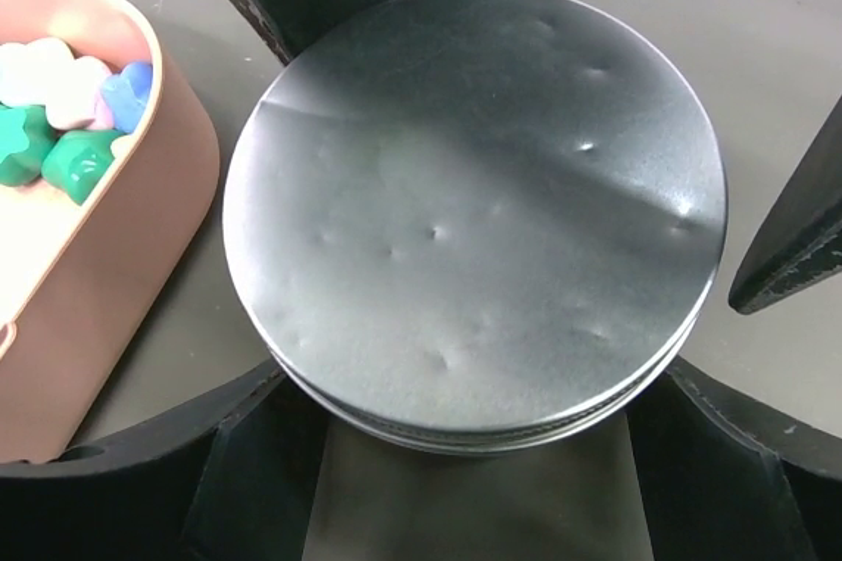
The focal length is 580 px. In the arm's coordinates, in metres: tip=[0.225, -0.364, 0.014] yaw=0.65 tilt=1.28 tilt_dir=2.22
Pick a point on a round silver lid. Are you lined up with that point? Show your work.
Round silver lid: pixel (476, 203)
Where the gripper would land if lowered straight down: (482, 345)
Offset right in the picture ≈ 0.002 m
Offset up in the picture ≈ 0.003 m
Picture right, in the arm's axes = (cos(yaw), sin(yaw)) = (cos(0.65), sin(0.65)) = (0.796, 0.605)
Picture up, in the arm's axes = (-sin(yaw), cos(yaw)) = (-0.605, 0.796)
Move = offset right × picture right + offset up × picture up = 0.002 × (0.796, 0.605) + 0.003 × (-0.605, 0.796) = (0.000, 0.004) m
New position = tip + move = (0.225, -0.364) + (0.000, 0.004) = (0.225, -0.360) m
Length of the move = √(0.000² + 0.004²) = 0.004 m
Lined up (within 0.02 m)? 0.004 < 0.02, so yes
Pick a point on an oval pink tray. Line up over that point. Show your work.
Oval pink tray: pixel (83, 270)
Where the gripper would land if lowered straight down: (482, 345)
Offset right in the picture ≈ -0.085 m
Offset up in the picture ≈ 0.008 m
Picture right, in the arm's axes = (cos(yaw), sin(yaw)) = (cos(0.65), sin(0.65)) = (0.796, 0.605)
Picture up, in the arm's axes = (-sin(yaw), cos(yaw)) = (-0.605, 0.796)
Move = offset right × picture right + offset up × picture up = -0.085 × (0.796, 0.605) + 0.008 × (-0.605, 0.796) = (-0.073, -0.045) m
New position = tip + move = (0.225, -0.364) + (-0.073, -0.045) = (0.152, -0.409) m
Length of the move = √((-0.073)² + (-0.045)²) = 0.086 m
Lined up to begin with (within 0.02 m)? 0.086 ≥ 0.02, so no
